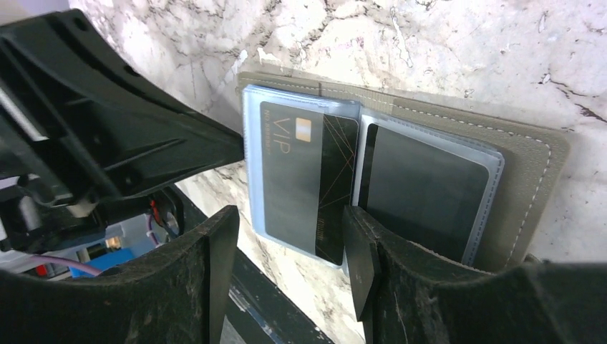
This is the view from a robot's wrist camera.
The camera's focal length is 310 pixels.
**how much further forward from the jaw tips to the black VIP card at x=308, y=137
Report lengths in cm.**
approx. 2.9 centimetres

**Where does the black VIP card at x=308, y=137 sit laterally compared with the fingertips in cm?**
right 0.9 centimetres

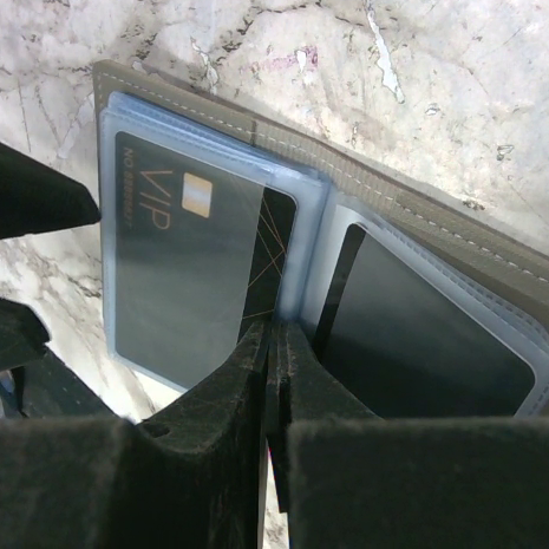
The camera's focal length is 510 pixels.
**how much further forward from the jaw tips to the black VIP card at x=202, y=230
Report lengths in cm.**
approx. 1.6 centimetres

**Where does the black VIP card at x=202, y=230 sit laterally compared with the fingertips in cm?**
left 1.9 centimetres

